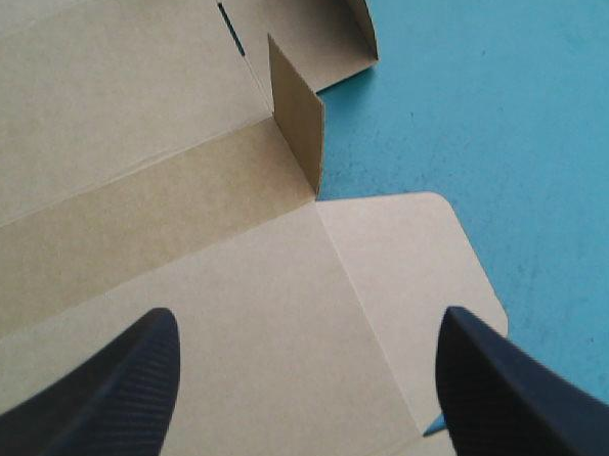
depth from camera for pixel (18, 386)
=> 37.9 centimeters.
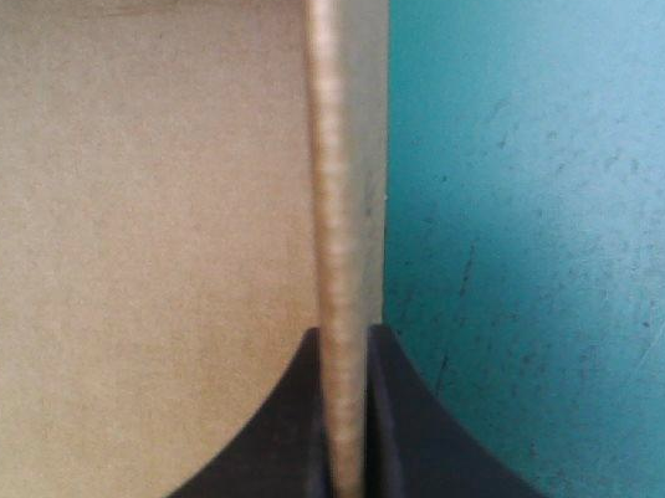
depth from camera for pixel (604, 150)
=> 28.5 centimeters.
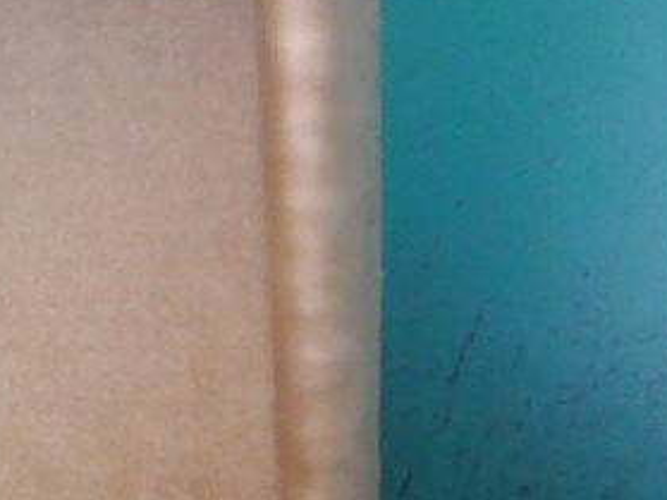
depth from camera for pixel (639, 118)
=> 37.0 centimeters.
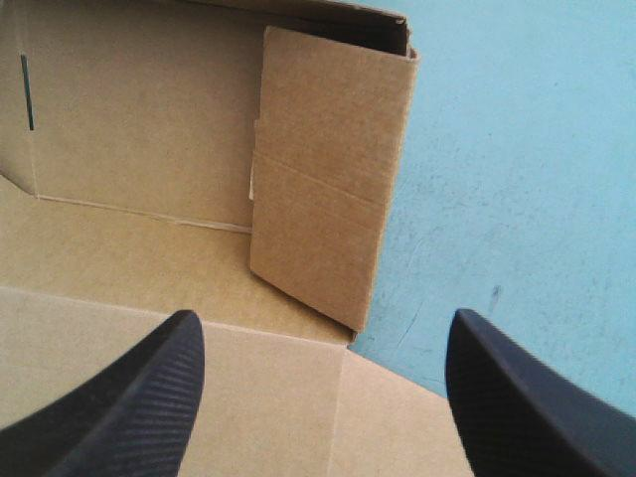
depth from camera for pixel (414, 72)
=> 24.5 centimeters.
